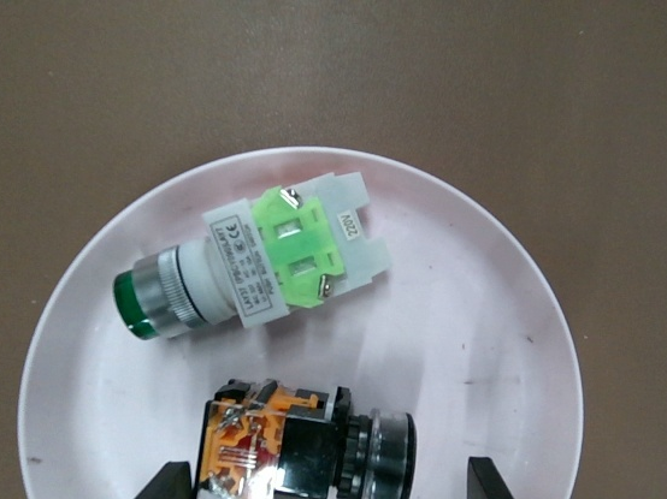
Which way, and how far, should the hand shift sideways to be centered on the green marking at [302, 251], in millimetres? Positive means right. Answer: -7
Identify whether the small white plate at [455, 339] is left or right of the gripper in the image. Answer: right
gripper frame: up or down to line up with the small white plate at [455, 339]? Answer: up
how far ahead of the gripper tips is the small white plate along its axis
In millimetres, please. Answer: 11
